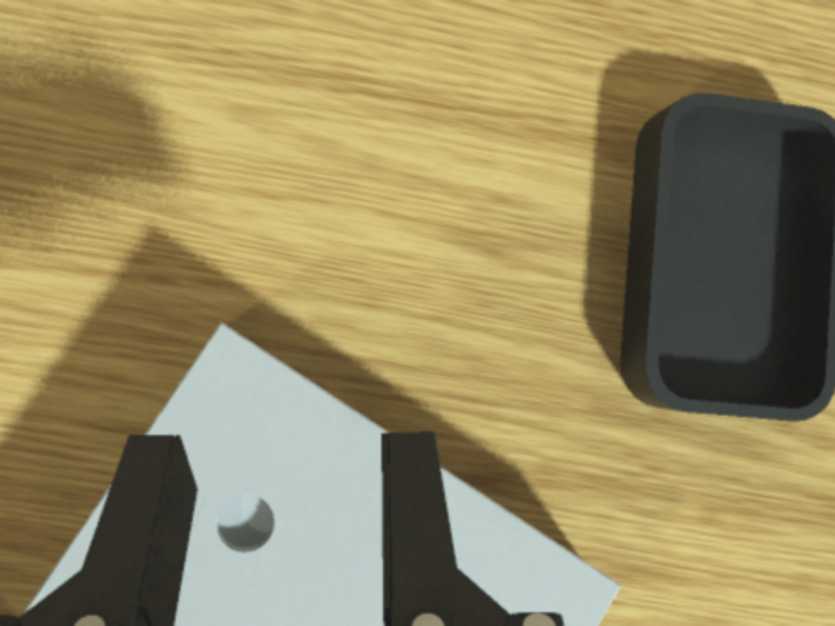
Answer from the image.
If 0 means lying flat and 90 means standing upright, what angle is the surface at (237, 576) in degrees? 0°
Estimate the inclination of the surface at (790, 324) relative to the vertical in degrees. 88°
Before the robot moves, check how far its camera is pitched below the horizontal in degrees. 79°
